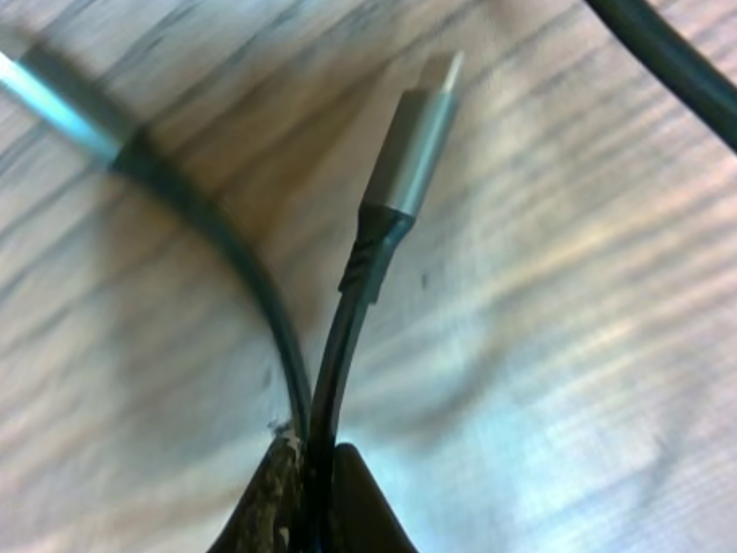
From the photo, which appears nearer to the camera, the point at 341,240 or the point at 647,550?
the point at 341,240

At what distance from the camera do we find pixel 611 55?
105 millimetres

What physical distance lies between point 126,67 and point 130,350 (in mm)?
57

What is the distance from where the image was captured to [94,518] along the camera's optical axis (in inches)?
4.83

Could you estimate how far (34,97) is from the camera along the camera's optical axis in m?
0.089

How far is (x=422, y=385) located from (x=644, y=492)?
7.6 centimetres

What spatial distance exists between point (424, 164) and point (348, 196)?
17 mm

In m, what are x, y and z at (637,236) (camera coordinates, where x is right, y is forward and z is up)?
(0.059, 0.121, 0.009)

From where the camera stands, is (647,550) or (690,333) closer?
(690,333)

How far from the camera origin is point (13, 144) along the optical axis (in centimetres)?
9.1

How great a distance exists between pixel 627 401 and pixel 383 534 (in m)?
0.098

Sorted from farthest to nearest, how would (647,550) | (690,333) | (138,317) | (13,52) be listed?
1. (647,550)
2. (690,333)
3. (138,317)
4. (13,52)

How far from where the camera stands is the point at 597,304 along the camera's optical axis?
0.125 m

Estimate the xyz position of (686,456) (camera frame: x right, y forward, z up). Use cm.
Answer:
(8.5, 14.7, -4.9)

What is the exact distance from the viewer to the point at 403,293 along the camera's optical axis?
0.116 metres

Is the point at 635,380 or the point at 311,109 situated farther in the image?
the point at 635,380

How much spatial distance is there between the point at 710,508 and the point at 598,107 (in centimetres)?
12.2

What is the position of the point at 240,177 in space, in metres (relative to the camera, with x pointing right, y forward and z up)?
(-0.025, 0.101, 0.019)

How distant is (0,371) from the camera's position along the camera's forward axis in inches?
4.16

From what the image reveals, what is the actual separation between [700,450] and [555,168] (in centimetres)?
9.3

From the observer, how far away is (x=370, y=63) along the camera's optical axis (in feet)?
0.321

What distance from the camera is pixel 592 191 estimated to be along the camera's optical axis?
0.377 ft

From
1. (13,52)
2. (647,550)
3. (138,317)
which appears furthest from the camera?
(647,550)
